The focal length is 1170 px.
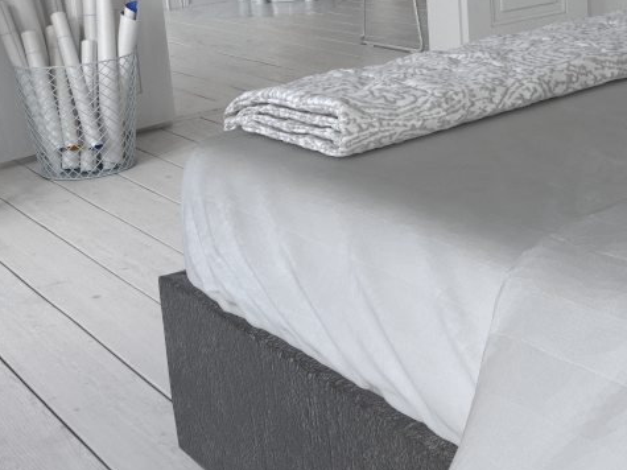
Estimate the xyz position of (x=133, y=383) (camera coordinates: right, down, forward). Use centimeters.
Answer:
(-32, 26, 214)

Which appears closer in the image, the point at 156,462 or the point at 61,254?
the point at 156,462

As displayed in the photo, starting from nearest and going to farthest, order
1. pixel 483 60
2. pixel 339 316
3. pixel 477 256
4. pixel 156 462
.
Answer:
pixel 477 256
pixel 339 316
pixel 483 60
pixel 156 462

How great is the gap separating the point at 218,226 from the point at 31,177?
2233 mm

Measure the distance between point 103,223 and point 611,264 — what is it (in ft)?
7.28

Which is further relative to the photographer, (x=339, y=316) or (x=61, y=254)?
(x=61, y=254)

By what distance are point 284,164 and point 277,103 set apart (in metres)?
0.14

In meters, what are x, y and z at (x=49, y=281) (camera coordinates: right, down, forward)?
(-0.59, 0.10, 2.69)

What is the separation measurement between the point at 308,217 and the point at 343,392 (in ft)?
0.66

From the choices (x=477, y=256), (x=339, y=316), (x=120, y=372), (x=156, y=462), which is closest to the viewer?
(x=477, y=256)

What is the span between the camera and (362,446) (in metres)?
1.31

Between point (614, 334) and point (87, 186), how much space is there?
8.73 ft

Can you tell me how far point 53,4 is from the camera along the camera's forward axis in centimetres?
361

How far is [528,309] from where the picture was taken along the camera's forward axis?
102cm

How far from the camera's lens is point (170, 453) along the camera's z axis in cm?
188

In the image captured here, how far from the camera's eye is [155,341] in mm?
2309

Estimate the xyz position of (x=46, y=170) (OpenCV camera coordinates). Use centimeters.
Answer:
(-82, -20, 363)

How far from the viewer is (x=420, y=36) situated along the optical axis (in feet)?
16.5

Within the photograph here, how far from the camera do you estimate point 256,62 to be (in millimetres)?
5203

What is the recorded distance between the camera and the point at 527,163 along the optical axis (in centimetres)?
129

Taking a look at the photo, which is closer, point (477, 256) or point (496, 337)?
point (496, 337)

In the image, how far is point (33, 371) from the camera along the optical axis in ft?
7.32

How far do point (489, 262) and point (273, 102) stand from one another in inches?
21.8
